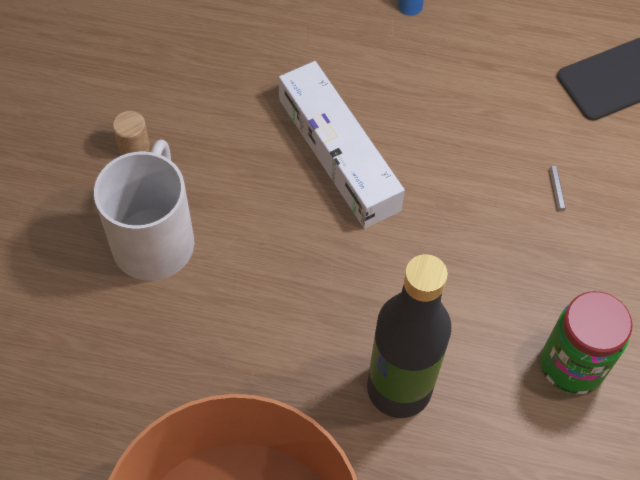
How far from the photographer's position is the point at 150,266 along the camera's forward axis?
991 millimetres

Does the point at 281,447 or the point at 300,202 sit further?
the point at 300,202

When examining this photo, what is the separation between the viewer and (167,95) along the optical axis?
1.121 metres

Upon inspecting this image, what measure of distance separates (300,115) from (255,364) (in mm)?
264

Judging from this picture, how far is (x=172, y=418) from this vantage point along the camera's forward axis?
0.840 meters

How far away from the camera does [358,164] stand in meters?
1.034

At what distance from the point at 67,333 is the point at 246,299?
0.170m

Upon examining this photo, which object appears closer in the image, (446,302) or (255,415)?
(255,415)

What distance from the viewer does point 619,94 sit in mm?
1122

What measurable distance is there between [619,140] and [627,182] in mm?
51

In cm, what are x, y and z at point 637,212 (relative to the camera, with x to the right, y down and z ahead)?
(31.9, -2.8, 106.3)

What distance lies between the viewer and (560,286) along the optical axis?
3.350ft

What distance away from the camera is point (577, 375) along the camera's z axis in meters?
0.925

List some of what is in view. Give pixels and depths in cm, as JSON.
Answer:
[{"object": "jar", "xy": [586, 342], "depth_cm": 88.3}, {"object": "mug", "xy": [143, 202], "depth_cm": 103.6}]

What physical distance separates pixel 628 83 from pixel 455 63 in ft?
0.607

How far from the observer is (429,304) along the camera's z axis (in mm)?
781

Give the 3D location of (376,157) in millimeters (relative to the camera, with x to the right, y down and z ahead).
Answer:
(55, -81, 1039)

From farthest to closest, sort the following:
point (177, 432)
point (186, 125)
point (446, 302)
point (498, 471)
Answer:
point (186, 125) > point (446, 302) > point (498, 471) > point (177, 432)
